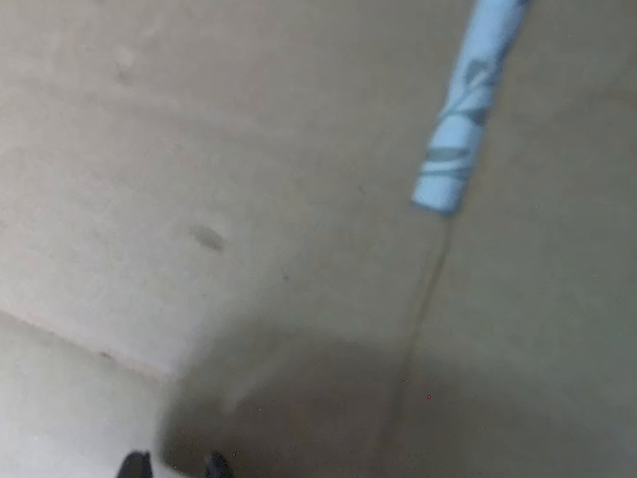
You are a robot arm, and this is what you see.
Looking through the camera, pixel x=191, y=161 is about 92 millimetres away.
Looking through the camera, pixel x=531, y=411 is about 97 millimetres away.
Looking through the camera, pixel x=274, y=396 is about 99 millimetres away.
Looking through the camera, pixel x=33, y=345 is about 100 millimetres away.
